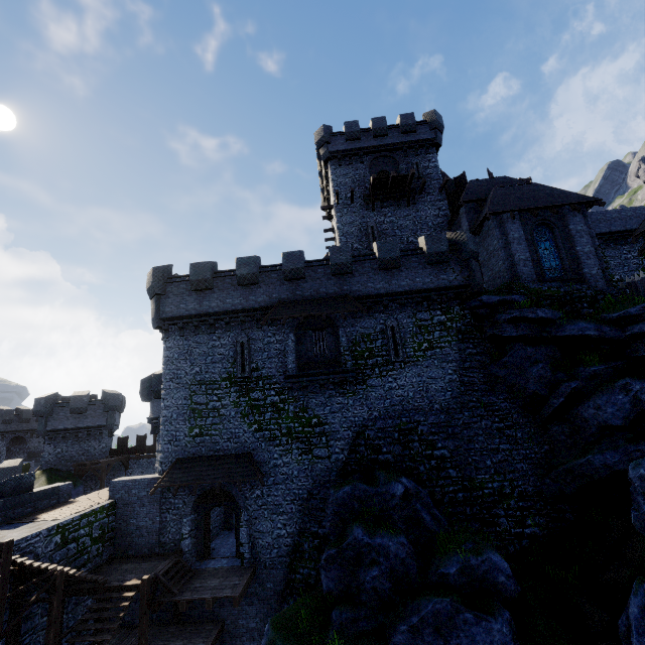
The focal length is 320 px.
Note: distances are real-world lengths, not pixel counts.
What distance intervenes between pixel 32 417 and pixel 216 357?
44.4 m

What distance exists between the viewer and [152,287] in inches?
811

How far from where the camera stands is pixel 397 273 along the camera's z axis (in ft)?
66.3

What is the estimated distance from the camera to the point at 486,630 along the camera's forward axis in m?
11.3

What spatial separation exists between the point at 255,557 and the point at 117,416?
1072 inches

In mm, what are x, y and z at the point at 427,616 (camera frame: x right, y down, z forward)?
(3817, 10647, 11688)

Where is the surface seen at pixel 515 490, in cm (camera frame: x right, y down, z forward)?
(972, 846, 1625)

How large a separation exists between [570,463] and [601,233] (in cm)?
2880

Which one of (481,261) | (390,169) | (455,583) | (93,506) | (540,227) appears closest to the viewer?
(455,583)

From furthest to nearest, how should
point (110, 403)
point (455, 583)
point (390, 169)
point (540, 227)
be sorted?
1. point (110, 403)
2. point (390, 169)
3. point (540, 227)
4. point (455, 583)

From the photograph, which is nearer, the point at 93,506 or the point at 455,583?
the point at 455,583

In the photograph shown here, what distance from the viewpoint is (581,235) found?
20109 millimetres

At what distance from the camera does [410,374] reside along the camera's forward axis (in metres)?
19.0

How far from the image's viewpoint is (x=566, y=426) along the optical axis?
16438 mm

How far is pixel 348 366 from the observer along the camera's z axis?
19.1 m

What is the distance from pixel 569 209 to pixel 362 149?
1725cm

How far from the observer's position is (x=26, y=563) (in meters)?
11.3

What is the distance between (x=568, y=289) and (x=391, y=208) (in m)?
14.8

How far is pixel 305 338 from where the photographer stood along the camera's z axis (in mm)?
20375

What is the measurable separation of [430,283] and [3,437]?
55667 mm

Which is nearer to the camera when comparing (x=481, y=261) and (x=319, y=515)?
(x=319, y=515)

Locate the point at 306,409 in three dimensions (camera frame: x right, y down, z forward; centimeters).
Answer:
(-92, 511, 1889)

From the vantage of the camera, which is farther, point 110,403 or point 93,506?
point 110,403
